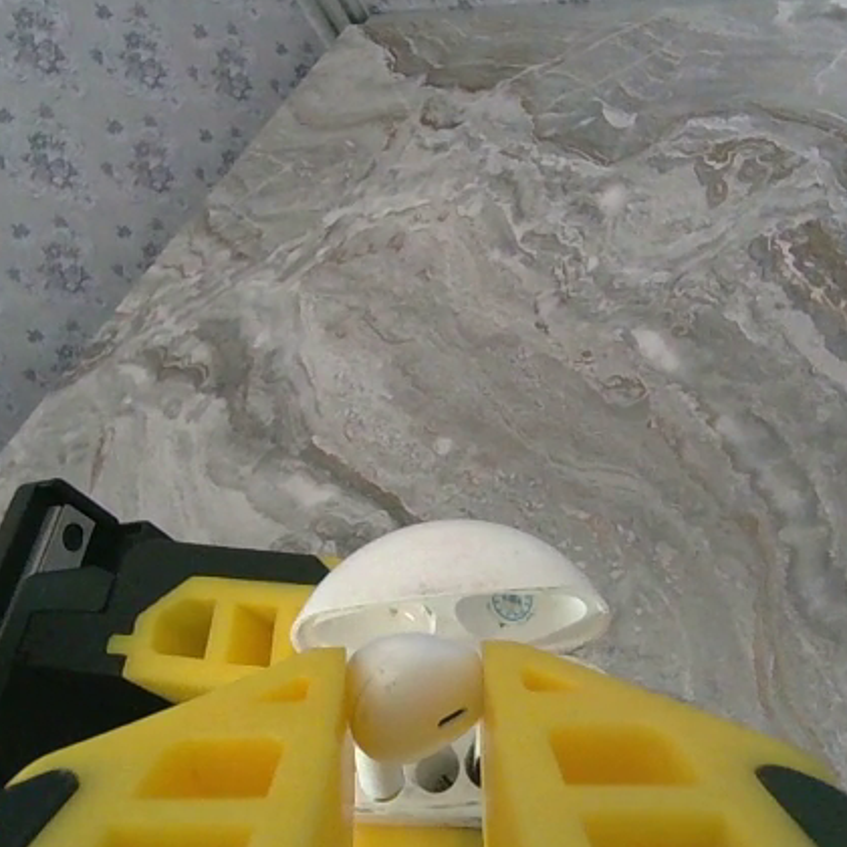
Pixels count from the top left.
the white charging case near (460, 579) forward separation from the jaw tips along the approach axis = 0.8 inches
